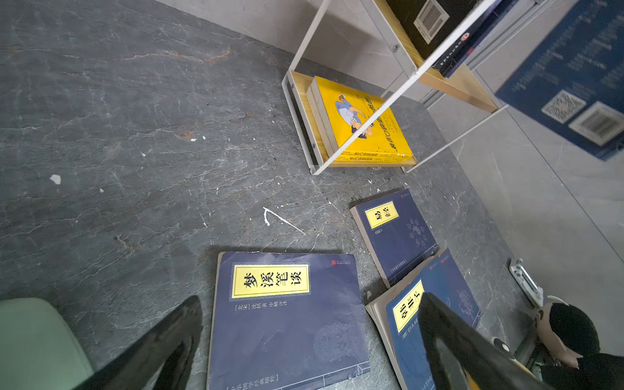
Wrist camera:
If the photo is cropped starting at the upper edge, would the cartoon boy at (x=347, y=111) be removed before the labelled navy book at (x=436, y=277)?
yes

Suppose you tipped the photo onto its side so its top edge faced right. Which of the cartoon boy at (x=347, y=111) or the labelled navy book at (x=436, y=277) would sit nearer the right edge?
the cartoon boy

